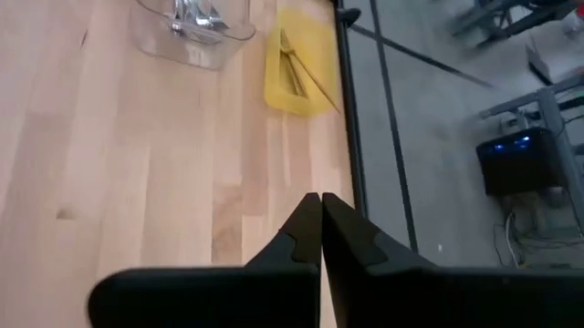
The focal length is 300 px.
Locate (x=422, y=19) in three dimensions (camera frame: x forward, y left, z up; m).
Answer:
(2.705, -1.219, 1.314)

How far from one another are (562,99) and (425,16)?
1362mm

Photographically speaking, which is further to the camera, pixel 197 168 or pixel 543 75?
pixel 543 75

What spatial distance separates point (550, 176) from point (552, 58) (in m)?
2.875

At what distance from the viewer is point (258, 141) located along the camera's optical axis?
52.7 cm

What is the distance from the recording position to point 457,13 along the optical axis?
3.133 meters

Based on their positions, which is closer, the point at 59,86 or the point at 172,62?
the point at 59,86

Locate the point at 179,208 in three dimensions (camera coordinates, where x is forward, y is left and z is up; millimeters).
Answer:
(428, 162, -67)

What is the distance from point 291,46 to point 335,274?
589 mm

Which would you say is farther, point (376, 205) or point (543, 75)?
point (543, 75)

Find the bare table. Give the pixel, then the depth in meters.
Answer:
[138,183], 0.409 meters

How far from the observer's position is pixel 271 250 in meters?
0.066

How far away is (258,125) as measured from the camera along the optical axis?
1.755 ft

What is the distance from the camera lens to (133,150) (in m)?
0.417

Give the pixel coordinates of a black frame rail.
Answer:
(355, 137)

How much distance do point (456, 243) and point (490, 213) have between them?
1.926 ft

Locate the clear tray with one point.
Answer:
(196, 32)

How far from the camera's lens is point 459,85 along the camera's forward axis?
273.9 cm

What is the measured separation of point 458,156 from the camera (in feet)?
7.924

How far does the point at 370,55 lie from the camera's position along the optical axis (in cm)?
216.0
